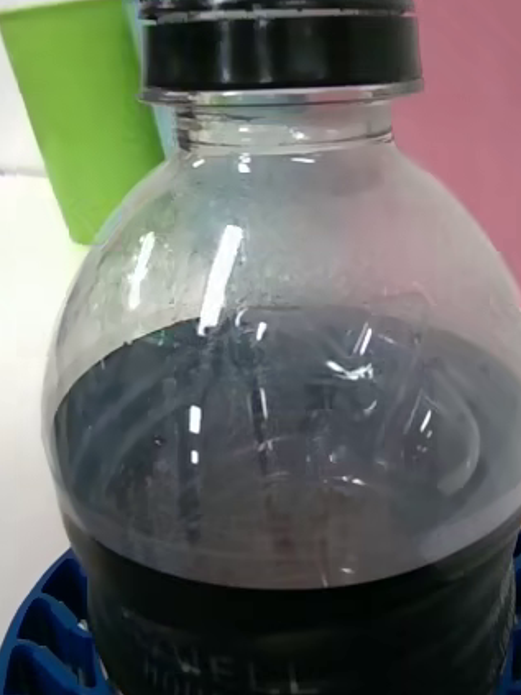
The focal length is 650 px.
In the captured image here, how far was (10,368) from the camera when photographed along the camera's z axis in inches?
18.25

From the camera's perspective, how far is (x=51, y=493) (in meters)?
0.342

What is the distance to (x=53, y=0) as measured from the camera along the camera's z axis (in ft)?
2.413

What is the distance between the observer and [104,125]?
0.588 m

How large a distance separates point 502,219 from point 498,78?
3.30 inches

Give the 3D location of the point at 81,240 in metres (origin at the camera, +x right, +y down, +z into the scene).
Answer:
(-0.182, -0.110, 0.665)

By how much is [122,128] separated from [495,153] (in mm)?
361

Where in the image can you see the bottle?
[298,434]

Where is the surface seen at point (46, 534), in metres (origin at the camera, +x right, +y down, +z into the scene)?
(-0.101, 0.089, 0.318)

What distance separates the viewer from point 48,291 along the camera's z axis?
574 mm

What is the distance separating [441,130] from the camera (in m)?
0.358

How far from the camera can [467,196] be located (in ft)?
1.229

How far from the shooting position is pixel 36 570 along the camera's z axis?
299 mm
